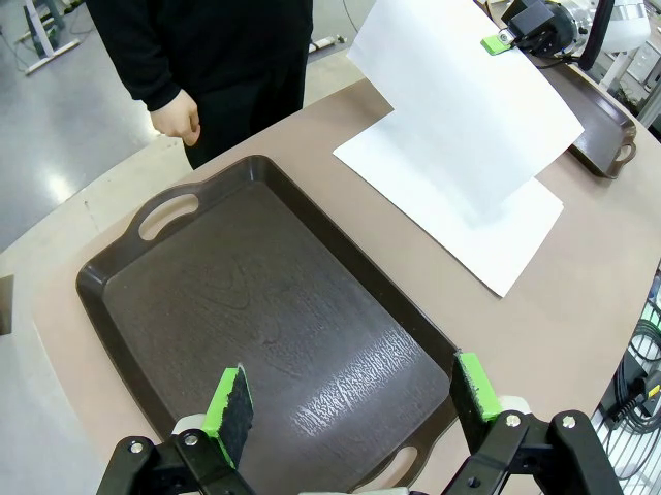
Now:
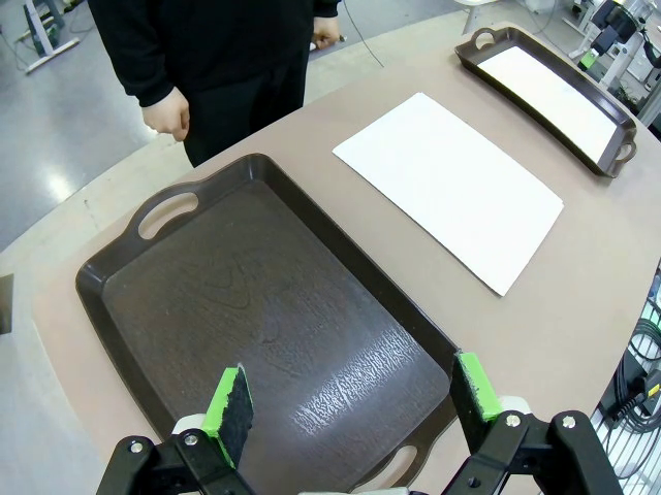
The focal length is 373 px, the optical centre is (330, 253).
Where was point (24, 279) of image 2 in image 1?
[24, 280]
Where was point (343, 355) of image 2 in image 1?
[343, 356]
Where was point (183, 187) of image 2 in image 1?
[184, 188]
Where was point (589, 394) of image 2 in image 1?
[589, 395]
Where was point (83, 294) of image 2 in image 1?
[83, 295]
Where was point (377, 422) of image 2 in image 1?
[377, 422]
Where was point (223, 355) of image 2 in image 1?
[223, 355]
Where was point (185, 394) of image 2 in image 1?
[185, 395]
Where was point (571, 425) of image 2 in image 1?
on the gripper
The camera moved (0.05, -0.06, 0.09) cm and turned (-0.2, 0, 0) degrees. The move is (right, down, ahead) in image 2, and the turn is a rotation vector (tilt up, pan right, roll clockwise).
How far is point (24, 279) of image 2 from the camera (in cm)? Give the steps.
In image 1: (24, 280)
Lens distortion: too large to triangulate
Estimated depth: about 121.8 cm
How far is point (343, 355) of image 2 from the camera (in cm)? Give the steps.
In image 1: (343, 356)
Lens distortion: small
Corrected for the turn = (343, 356) rotated by (0.2, 0, 0) degrees = (343, 355)
Parallax in x = 343 - 343 = 0 px, too small to triangulate
Estimated depth: about 38.0 cm
